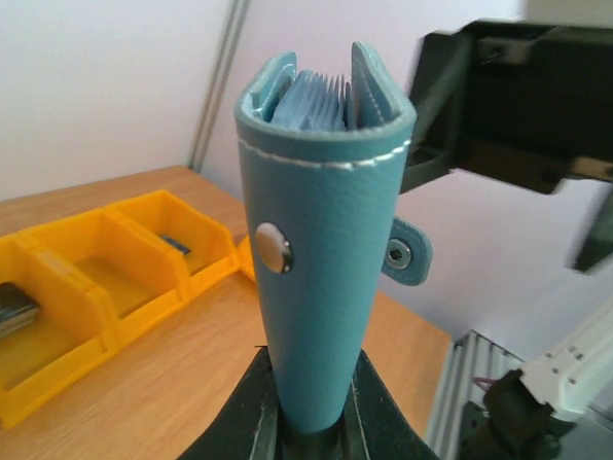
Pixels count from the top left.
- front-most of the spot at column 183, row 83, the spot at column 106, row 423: The spot at column 106, row 423.
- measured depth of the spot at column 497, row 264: 29 inches.
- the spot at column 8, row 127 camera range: 22 inches.
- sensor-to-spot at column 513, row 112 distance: 7 inches.
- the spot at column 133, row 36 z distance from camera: 26 inches.
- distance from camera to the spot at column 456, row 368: 27 inches.
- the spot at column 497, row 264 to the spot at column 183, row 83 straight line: 28 inches.
